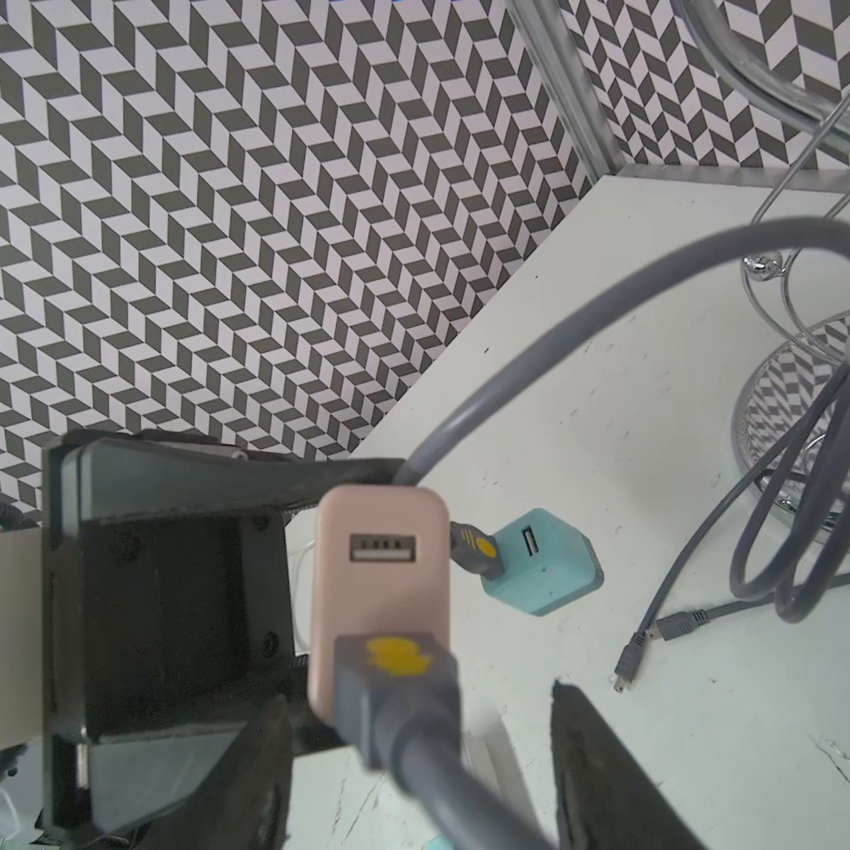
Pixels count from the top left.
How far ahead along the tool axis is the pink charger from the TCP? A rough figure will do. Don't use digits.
One centimetre
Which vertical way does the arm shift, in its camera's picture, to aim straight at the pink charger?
Up
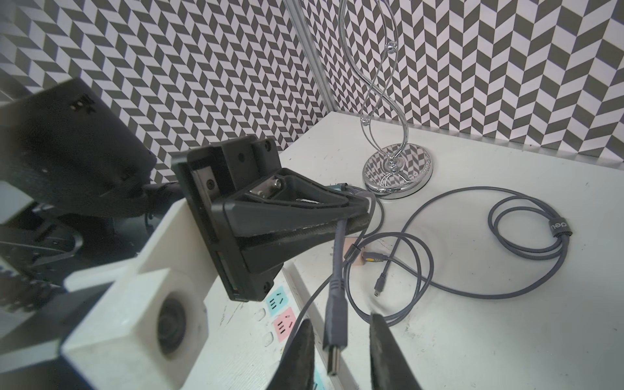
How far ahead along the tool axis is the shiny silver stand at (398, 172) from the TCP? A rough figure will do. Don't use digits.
Thirty-six centimetres
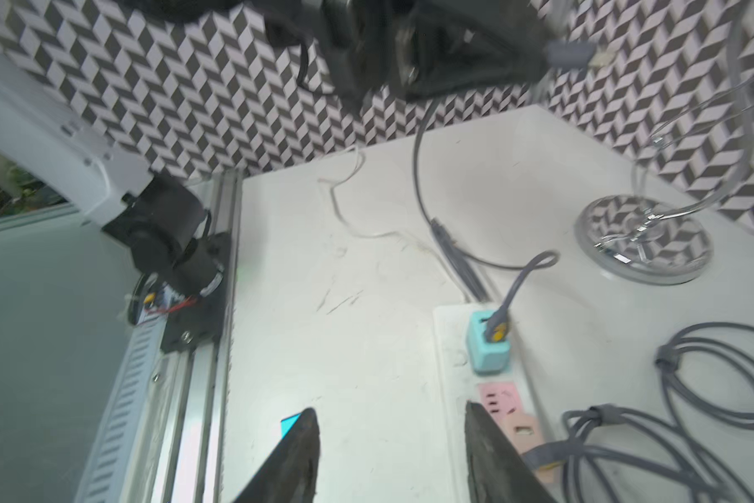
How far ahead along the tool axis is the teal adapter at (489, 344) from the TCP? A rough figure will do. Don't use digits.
Thirteen centimetres
